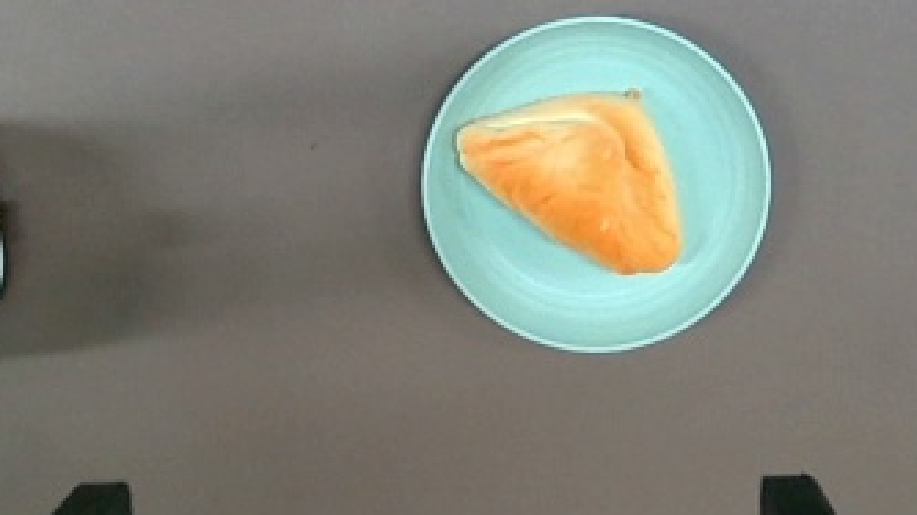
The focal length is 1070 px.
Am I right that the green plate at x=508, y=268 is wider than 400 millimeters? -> Nope
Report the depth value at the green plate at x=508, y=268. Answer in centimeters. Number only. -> 63.7
